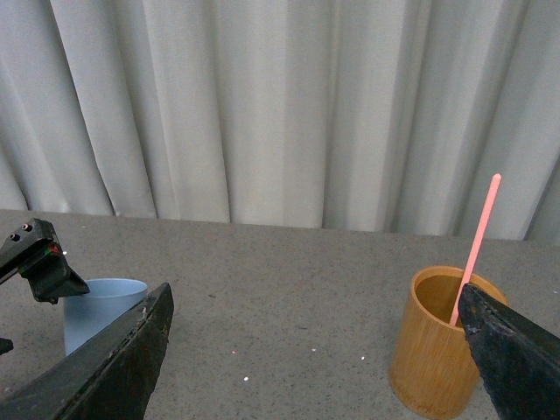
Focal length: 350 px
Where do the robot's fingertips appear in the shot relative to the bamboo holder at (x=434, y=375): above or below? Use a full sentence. In the shot, the robot's fingertips are above the bamboo holder at (x=434, y=375).
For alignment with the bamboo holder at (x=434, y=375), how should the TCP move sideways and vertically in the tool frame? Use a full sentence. The alignment correction needed for the bamboo holder in the tool frame is 129 mm right and 210 mm down.
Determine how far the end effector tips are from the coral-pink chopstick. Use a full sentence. Distance from the claw tips to the coral-pink chopstick is estimated at 290 mm.
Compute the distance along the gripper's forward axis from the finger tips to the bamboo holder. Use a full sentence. The along-axis distance from the fingertips to the bamboo holder works out to 120 mm.
